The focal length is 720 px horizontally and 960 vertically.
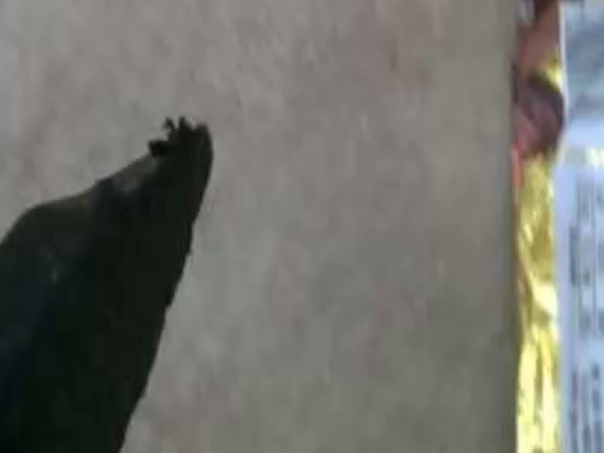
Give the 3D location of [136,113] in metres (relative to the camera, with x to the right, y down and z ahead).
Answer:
(-0.048, -0.026, 0.231)

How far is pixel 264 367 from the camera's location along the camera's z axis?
0.205 meters

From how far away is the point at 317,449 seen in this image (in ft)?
0.645

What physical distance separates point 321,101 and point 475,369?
7.4 cm

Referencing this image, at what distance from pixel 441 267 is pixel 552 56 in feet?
0.185

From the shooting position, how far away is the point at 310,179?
0.696ft

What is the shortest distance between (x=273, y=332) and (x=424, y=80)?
0.069 meters

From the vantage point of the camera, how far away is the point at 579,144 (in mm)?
189

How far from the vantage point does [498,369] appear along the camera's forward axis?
188 millimetres

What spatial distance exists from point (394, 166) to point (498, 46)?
0.041 meters

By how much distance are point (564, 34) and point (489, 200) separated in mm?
44

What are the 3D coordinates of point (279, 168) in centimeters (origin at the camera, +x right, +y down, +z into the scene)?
(-0.6, -1.3, 21.6)

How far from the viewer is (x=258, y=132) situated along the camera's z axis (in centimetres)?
21.9

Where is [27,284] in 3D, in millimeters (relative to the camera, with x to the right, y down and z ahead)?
(-30, 5, 90)

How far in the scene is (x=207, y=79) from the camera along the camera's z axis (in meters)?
0.227

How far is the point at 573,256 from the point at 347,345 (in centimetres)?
6.4

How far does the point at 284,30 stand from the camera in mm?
224

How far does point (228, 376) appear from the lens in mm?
207
